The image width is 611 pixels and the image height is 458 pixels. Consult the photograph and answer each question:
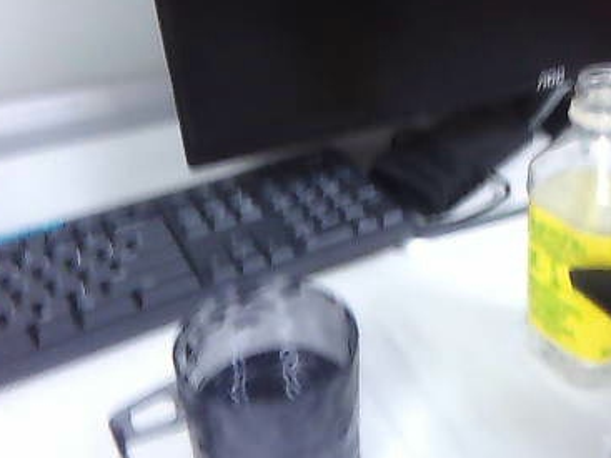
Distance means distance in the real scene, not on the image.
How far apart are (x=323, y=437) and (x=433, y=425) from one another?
0.108 metres

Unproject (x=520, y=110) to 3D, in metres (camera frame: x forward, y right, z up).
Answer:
(0.632, 0.185, 0.102)

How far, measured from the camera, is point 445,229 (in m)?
0.536

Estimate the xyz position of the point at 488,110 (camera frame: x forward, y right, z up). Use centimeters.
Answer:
(62.8, 15.6, 10.1)

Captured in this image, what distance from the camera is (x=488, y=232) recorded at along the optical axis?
539 millimetres

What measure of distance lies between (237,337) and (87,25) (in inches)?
10.73

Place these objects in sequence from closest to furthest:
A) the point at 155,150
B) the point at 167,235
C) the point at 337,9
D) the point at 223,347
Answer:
the point at 223,347
the point at 337,9
the point at 167,235
the point at 155,150

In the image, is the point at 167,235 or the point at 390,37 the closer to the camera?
the point at 390,37

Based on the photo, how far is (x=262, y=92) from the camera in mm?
468

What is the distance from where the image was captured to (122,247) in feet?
1.699

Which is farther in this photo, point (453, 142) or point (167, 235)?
point (453, 142)

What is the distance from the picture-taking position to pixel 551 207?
35.3 centimetres

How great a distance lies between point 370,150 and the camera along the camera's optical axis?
0.602m

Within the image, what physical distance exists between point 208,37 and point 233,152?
0.078 meters

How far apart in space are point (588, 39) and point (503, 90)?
0.249 ft

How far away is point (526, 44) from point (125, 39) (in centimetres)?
28.1

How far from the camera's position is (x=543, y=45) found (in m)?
0.522

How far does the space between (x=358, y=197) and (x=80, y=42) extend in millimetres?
216

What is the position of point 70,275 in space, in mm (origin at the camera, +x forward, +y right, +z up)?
(496, -145, -29)

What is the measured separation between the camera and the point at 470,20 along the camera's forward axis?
19.32 inches

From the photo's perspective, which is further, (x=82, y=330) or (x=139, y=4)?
(x=139, y=4)

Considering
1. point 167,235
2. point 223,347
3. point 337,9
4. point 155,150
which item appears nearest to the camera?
point 223,347

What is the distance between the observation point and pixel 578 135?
345 millimetres
